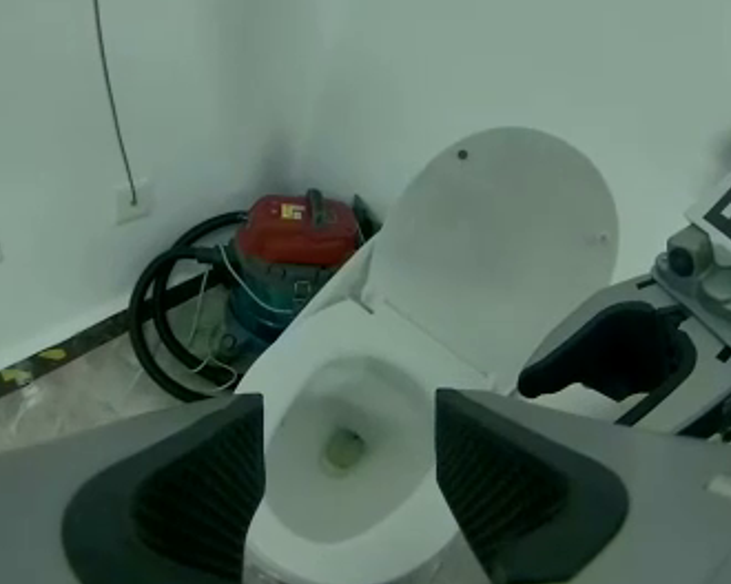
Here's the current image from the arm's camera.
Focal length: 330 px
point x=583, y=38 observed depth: 53.2 cm
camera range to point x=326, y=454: 67.2 cm
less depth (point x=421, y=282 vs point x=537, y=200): Point x=537, y=200
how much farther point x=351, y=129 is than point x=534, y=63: 32.3 cm
